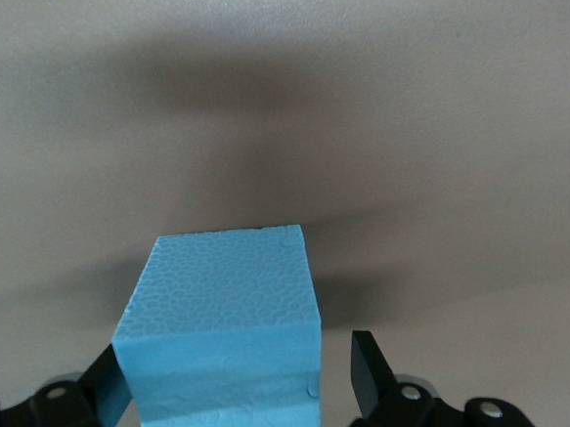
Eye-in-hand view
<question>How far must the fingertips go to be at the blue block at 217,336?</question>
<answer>~6.1 cm.</answer>
